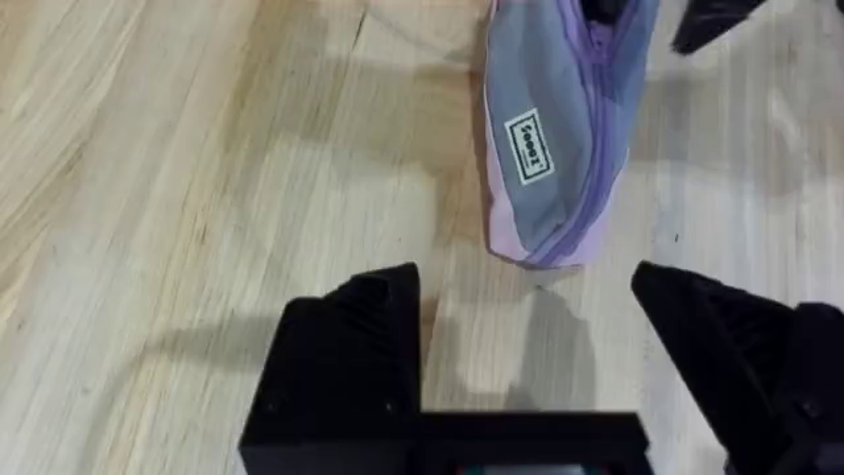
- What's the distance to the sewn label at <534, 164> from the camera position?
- 0.270 m
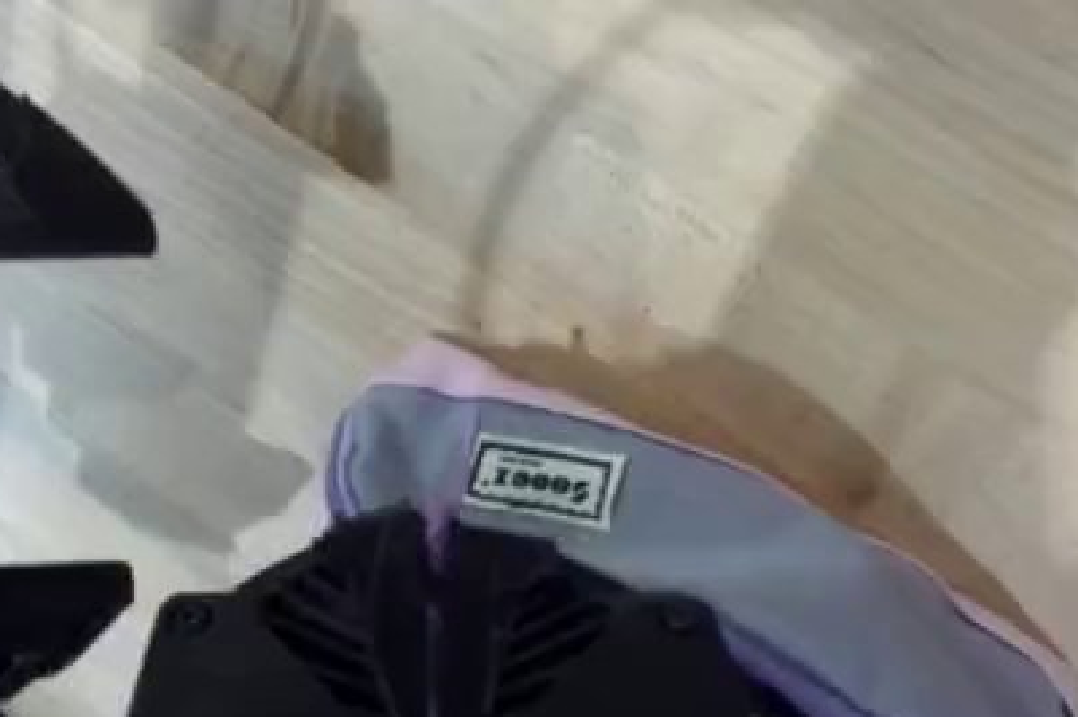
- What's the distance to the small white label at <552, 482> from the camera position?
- 0.243 m
